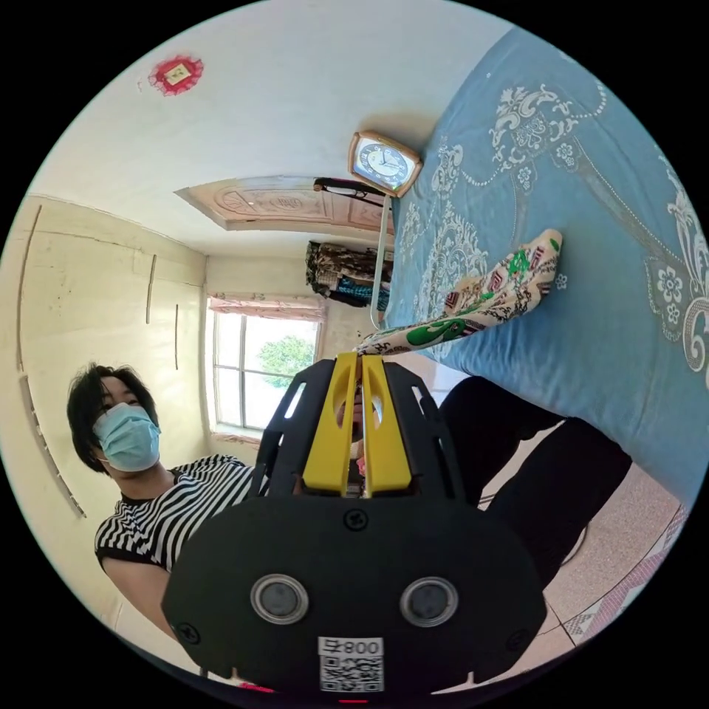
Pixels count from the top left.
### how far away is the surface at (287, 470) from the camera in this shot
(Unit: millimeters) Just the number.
60

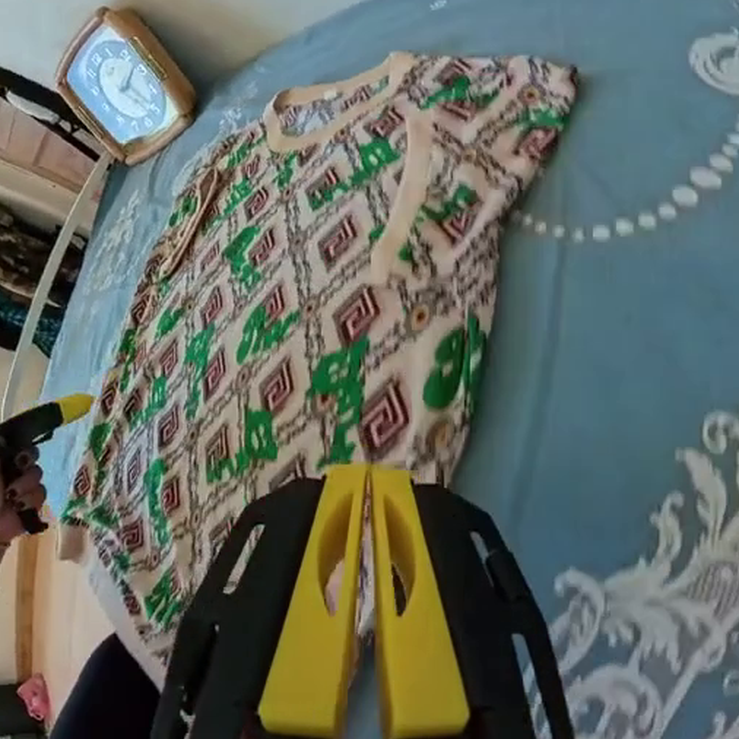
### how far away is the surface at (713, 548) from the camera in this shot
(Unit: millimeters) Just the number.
144

